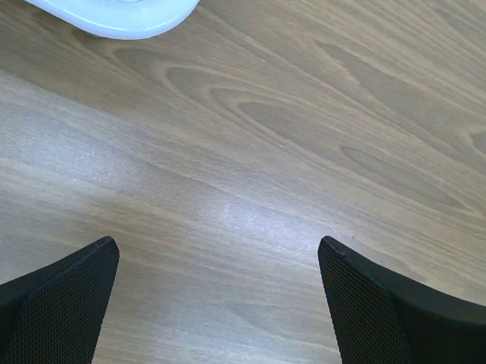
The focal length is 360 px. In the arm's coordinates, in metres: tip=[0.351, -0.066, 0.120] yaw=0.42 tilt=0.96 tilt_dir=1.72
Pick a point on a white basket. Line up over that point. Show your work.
White basket: pixel (100, 15)
Going straight down, the gripper lands at: (169, 232)
Gap right in the image ≈ -0.046 m
Gap up in the image ≈ 0.088 m
Image right, in the arm's axes = (cos(yaw), sin(yaw)) = (cos(0.42), sin(0.42)) = (0.913, 0.408)
Image up, in the arm's axes = (-sin(yaw), cos(yaw)) = (-0.408, 0.913)
Move = gap right × image right + gap up × image up = -0.046 × (0.913, 0.408) + 0.088 × (-0.408, 0.913) = (-0.078, 0.062) m
Target = tip + move = (0.351, -0.066) + (-0.078, 0.062) = (0.273, -0.004) m
Distance to move = √((-0.078)² + 0.062²) = 0.100 m
Already lined up (within 0.02 m)? 0.100 ≥ 0.02, so no
